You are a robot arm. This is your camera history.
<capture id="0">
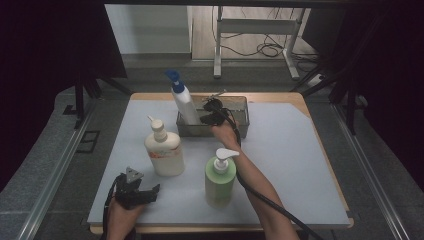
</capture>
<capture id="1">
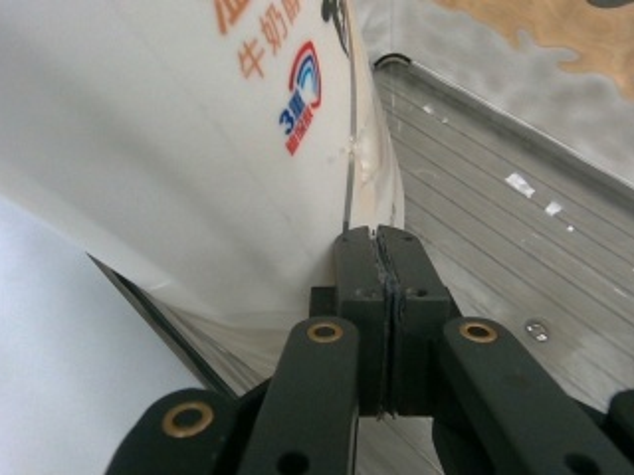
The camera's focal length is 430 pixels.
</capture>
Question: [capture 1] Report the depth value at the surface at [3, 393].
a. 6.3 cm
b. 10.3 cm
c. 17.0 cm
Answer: c.

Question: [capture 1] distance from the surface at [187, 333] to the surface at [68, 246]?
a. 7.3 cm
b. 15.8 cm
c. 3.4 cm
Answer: a.

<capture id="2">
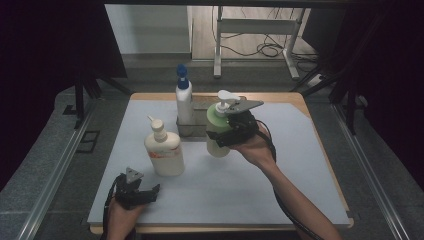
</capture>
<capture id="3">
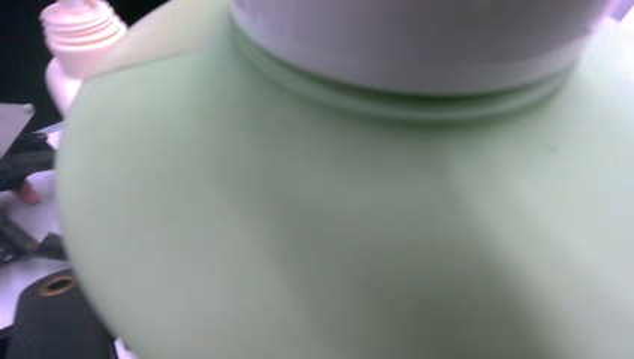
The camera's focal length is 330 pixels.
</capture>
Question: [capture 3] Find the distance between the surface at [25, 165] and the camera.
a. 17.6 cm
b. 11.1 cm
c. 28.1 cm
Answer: c.

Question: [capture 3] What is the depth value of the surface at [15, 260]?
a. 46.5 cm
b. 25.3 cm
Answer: b.

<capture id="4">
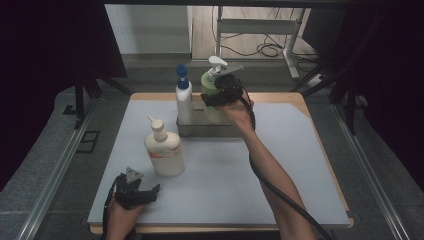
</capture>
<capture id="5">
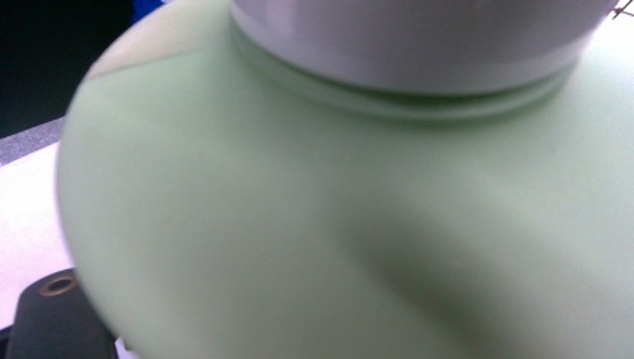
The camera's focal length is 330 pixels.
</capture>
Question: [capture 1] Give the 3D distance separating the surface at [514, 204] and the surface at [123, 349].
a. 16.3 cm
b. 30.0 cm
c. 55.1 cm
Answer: a.

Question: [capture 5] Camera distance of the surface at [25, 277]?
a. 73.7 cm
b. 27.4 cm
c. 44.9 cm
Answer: b.

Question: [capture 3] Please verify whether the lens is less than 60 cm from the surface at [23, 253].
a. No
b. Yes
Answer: b.

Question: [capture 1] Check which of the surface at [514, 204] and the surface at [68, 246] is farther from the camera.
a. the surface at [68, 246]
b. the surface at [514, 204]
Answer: a.

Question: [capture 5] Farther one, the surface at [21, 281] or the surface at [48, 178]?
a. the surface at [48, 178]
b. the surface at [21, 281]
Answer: a.

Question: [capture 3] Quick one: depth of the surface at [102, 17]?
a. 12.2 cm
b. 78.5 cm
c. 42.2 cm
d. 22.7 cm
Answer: c.

